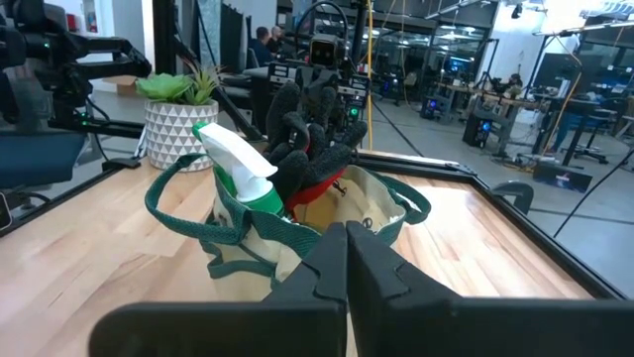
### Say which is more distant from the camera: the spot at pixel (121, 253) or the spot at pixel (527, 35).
The spot at pixel (527, 35).

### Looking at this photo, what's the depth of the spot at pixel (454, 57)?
~5.5m.

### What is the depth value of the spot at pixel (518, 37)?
~4.9m.

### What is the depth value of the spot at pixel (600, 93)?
~4.5m.

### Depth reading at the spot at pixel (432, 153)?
~4.6m.

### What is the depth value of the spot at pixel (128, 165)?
~0.6m.

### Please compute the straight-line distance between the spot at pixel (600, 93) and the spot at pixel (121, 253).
~6.1m.

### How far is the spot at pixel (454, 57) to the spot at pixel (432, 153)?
~2.1m.

